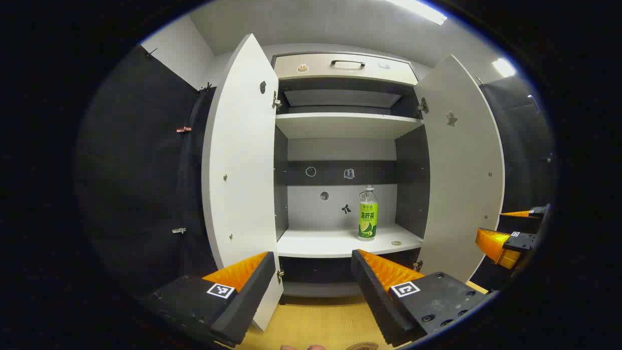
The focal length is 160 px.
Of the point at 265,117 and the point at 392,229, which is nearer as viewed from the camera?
the point at 265,117

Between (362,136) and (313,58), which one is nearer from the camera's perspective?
(313,58)

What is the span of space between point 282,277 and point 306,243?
22.1cm

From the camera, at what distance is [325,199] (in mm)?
689

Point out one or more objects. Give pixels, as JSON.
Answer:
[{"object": "table", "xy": [313, 326]}]

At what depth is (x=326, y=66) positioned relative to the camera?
422 mm

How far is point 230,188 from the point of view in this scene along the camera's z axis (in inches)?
8.70

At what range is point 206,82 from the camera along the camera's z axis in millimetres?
885

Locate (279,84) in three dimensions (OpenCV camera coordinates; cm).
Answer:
(-11.1, -35.7, 47.2)

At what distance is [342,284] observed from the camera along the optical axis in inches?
18.09

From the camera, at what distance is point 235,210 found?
0.756ft

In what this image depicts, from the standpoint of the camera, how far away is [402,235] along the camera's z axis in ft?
1.617

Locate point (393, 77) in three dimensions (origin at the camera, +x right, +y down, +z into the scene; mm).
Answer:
(282, -383, 401)

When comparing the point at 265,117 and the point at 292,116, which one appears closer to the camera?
the point at 265,117

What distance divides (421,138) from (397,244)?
0.415 m

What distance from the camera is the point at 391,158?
678 millimetres

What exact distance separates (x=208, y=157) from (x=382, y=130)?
1.918 ft

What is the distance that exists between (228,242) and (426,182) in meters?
0.556
